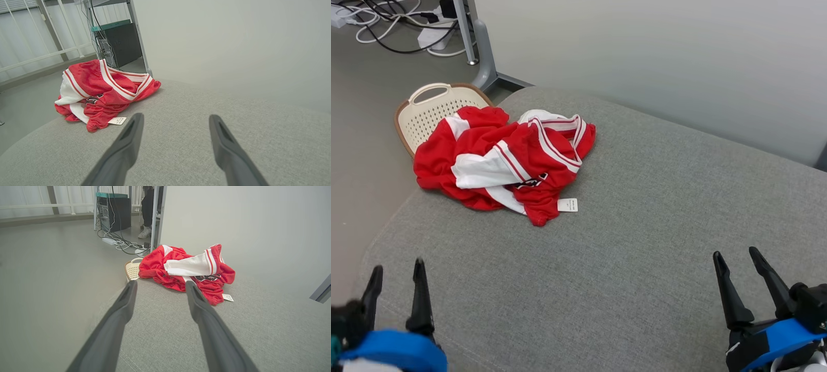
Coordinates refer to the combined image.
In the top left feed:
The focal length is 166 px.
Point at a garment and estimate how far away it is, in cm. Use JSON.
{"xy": [101, 91], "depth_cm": 34.8}
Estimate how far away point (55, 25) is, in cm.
231.9
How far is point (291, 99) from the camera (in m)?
0.582
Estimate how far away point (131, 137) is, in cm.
8.5
